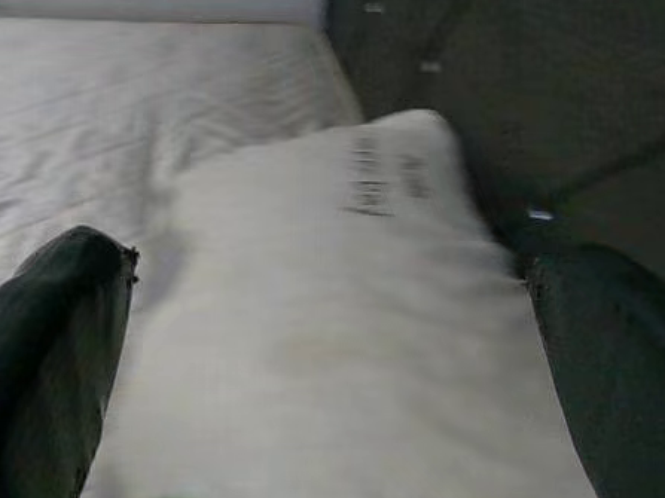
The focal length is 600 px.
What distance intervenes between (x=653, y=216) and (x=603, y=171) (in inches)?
2.03

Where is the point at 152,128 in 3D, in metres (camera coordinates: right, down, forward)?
(-0.260, -0.174, 0.862)

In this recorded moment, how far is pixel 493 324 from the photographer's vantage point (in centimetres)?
37.5

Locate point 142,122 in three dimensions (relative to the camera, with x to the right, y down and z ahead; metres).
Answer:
(-0.280, -0.185, 0.875)

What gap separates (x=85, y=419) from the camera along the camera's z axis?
8.0 cm

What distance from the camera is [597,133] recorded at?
0.398 meters

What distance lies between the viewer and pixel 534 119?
471 mm

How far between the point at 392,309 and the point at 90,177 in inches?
20.78

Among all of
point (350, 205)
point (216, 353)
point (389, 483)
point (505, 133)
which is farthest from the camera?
point (505, 133)

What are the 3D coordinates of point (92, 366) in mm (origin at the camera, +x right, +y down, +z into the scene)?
(-33, 16, 81)

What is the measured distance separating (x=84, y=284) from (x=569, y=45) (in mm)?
424

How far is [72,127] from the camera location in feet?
2.769

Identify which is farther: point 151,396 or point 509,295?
point 509,295

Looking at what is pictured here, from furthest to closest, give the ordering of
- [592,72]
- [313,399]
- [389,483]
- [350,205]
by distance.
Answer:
[350,205] → [592,72] → [313,399] → [389,483]

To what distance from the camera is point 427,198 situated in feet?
1.595

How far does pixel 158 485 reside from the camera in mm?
322

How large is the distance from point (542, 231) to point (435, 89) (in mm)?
253

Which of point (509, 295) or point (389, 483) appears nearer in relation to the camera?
point (389, 483)

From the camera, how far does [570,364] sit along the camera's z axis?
9.4cm

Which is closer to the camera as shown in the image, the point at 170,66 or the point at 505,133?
the point at 505,133

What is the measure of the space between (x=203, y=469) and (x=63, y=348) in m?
0.267

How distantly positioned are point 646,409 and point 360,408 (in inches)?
9.88

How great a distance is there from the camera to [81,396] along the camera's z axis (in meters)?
0.077
